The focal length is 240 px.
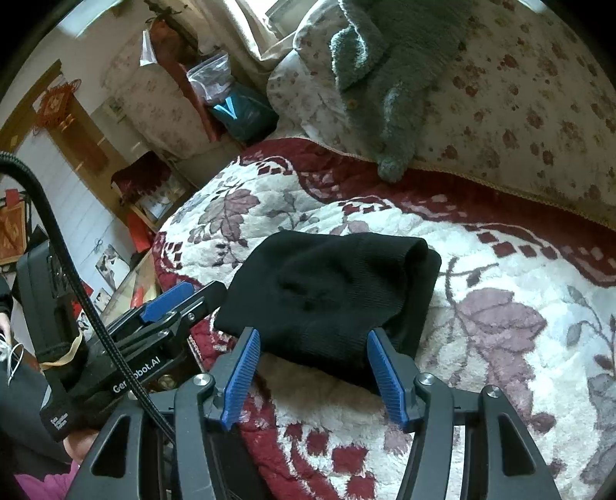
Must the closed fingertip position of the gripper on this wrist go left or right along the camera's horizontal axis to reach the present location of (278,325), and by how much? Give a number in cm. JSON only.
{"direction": "left", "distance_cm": 2.8}

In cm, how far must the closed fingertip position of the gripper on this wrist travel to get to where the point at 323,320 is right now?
4.6

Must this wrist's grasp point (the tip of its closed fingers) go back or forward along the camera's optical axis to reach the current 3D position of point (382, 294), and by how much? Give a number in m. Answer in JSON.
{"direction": "forward", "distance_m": 0.040}

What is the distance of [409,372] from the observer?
0.077 m

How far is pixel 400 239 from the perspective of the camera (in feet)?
0.567

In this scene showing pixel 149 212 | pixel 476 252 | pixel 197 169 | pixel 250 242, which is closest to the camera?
pixel 476 252

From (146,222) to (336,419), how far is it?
1452 mm

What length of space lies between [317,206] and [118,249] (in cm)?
175.2

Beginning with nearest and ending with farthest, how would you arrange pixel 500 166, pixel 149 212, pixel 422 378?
pixel 422 378
pixel 500 166
pixel 149 212

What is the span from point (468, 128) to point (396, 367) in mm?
390

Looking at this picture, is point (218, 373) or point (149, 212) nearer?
point (218, 373)

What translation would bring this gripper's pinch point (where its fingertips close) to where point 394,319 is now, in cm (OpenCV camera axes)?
(5.7, -0.5, 2.6)

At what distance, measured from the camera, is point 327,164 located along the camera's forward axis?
50.2 centimetres

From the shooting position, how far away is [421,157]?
36.0cm

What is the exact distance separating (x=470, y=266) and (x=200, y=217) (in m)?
0.532

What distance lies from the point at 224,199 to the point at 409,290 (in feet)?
1.539

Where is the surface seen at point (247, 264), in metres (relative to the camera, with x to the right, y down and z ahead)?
(-0.077, -0.011, 0.289)

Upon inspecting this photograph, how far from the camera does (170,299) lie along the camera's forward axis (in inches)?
7.60

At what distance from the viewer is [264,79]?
72.8 cm

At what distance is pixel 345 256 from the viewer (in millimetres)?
203

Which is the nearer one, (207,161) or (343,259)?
(343,259)

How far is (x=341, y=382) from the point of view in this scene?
202 mm

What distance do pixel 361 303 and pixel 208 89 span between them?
0.940 m

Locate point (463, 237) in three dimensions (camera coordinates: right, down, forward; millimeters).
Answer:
(187, -44, 244)

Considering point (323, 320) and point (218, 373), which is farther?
point (323, 320)

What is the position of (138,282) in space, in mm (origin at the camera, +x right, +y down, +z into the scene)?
(-765, 38, 861)

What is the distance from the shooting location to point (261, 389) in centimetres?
23.5
